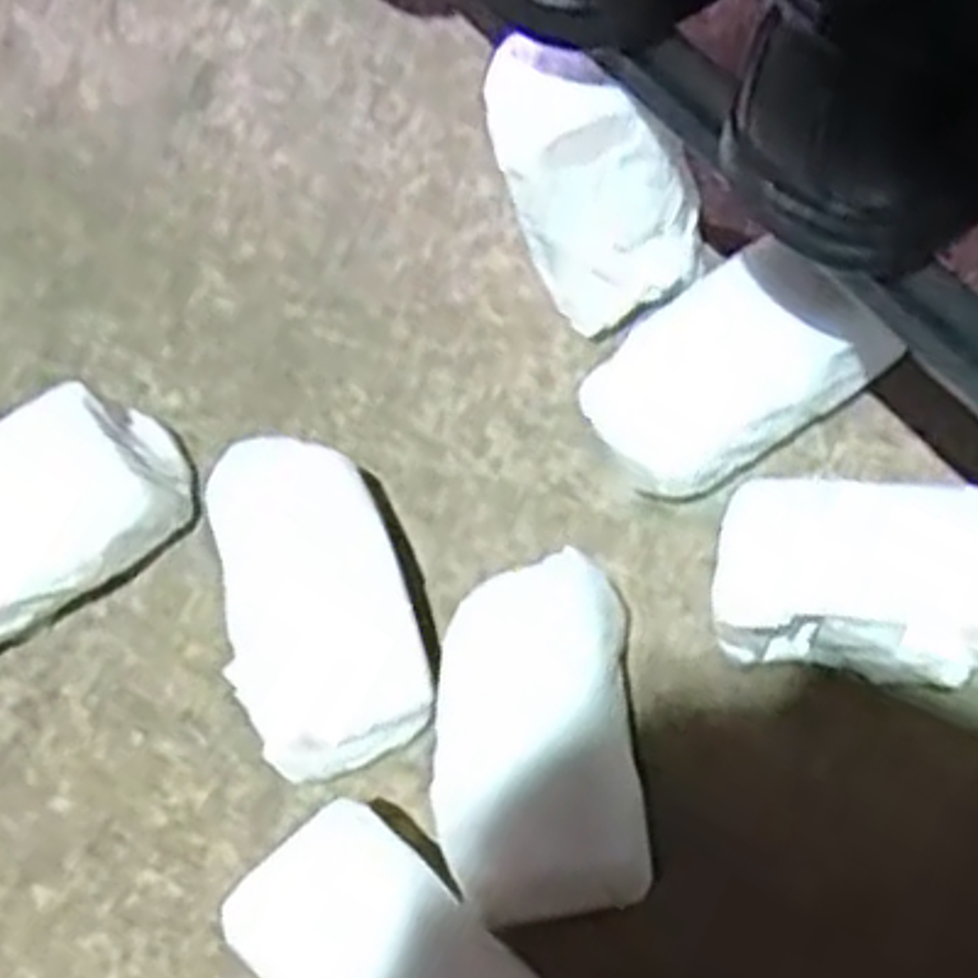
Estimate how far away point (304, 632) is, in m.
0.515
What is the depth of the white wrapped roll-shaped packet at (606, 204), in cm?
55.0
